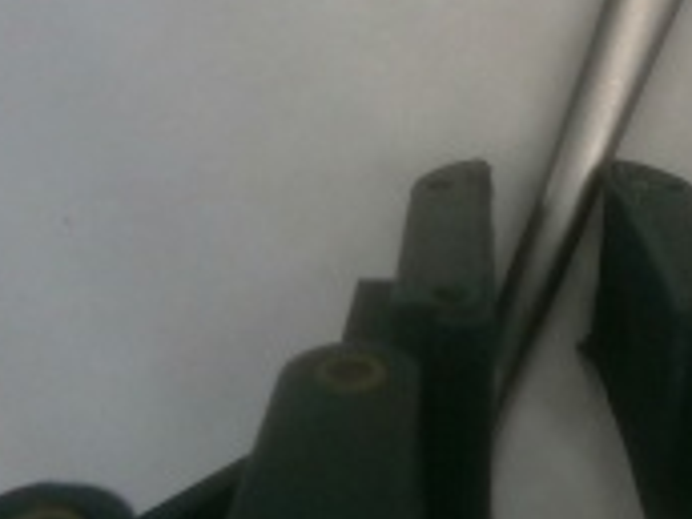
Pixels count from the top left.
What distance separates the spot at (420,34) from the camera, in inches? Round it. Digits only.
4
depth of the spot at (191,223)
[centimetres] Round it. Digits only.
12
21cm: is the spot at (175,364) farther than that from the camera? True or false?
False.
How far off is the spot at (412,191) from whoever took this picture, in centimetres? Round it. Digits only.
11
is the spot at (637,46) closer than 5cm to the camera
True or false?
False.
